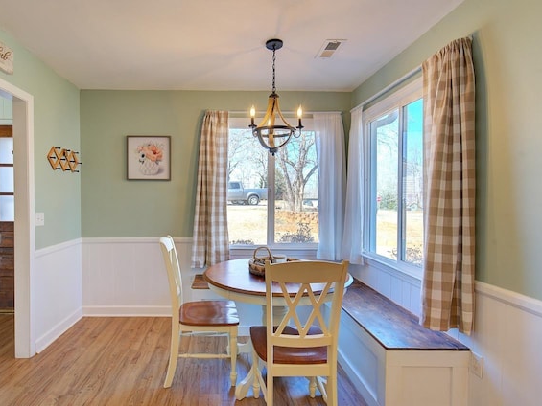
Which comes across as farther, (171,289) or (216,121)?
(216,121)

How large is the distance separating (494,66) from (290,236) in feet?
7.66

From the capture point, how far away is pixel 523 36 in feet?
4.94

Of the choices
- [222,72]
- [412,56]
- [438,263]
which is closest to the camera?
[438,263]

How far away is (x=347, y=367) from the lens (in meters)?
2.37

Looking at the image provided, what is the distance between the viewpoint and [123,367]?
2.35m

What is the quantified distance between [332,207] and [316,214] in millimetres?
233

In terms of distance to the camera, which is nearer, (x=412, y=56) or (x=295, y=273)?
(x=295, y=273)

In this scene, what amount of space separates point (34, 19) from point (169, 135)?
1.50 m

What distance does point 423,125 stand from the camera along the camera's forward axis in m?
2.05

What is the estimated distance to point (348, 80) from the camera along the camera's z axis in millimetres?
3140

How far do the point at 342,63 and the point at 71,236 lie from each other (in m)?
3.17

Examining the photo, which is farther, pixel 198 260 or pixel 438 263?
pixel 198 260

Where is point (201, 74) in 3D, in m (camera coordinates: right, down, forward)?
(-0.67, -1.24, 2.90)

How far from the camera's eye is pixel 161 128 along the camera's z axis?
3.32m

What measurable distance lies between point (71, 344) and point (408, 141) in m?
3.42

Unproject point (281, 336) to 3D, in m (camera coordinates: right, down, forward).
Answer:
(0.06, 0.74, 1.68)

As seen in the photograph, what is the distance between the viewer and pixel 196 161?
3330 millimetres

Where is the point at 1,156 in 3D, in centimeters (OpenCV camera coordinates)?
(-298, -51, 325)

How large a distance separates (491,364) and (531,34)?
1654mm

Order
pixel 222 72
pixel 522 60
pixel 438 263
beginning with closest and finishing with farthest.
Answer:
pixel 522 60 < pixel 438 263 < pixel 222 72

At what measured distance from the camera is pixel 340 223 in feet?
11.0

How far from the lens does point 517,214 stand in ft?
5.03
